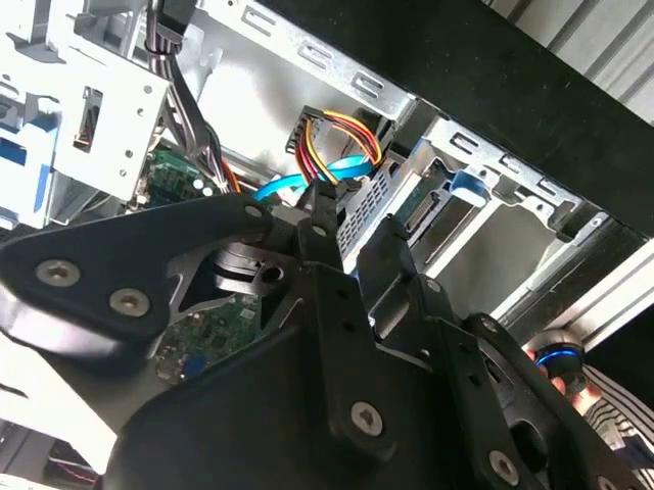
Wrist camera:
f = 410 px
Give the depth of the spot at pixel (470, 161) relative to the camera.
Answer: 17.1 centimeters.
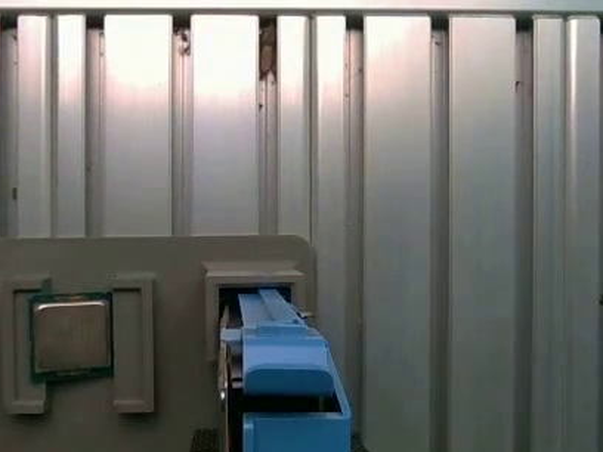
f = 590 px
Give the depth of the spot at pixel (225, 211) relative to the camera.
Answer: 26.8 centimeters.
